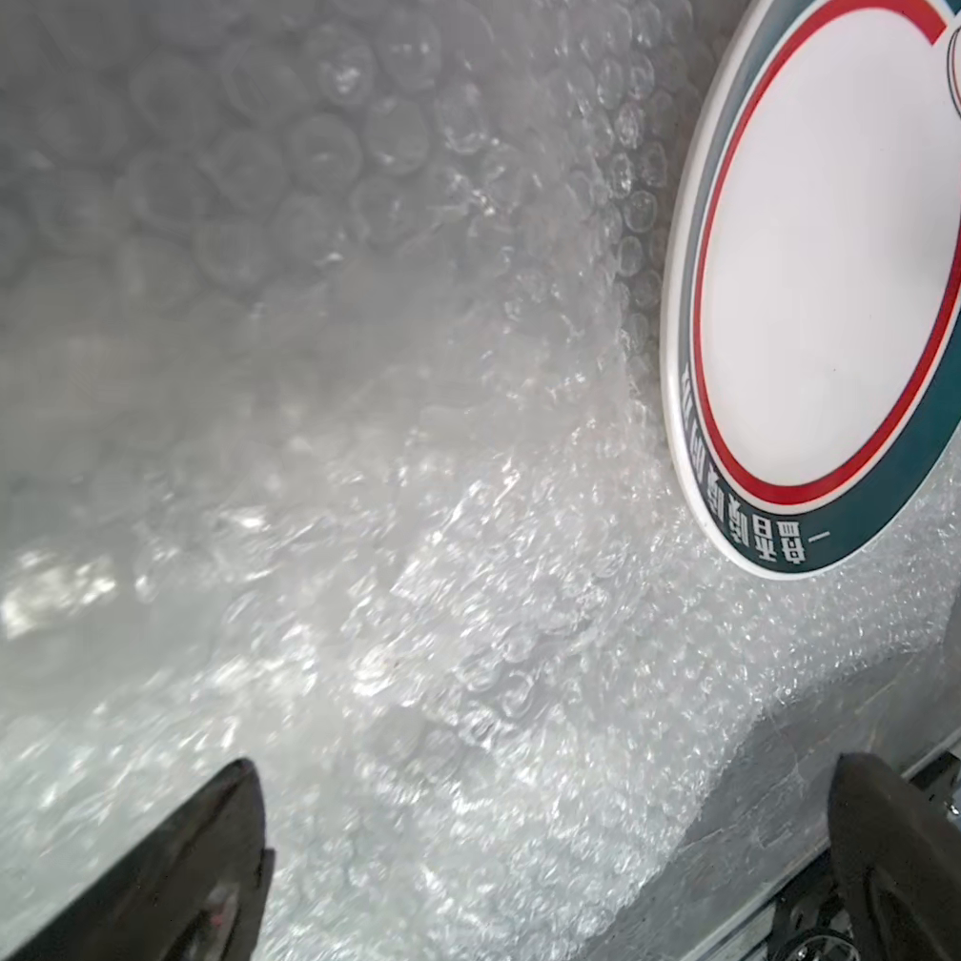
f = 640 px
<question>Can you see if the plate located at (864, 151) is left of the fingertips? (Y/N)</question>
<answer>N</answer>
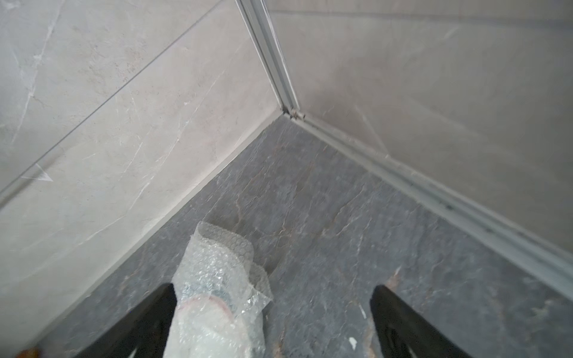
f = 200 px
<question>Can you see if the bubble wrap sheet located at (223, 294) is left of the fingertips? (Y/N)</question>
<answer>Y</answer>
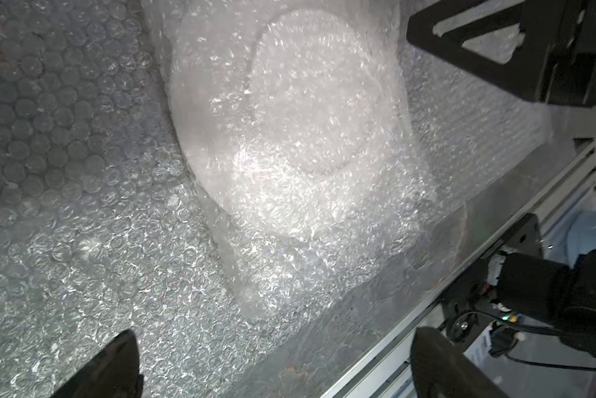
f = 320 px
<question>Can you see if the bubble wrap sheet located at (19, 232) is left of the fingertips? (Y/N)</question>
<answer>Y</answer>
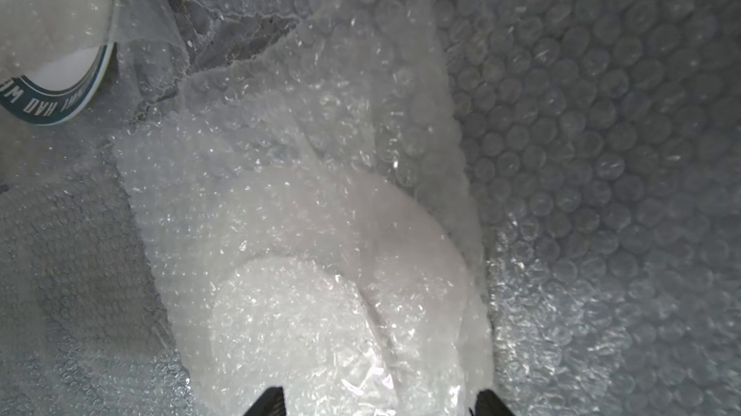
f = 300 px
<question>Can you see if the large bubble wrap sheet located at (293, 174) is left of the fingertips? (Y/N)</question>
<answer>Y</answer>
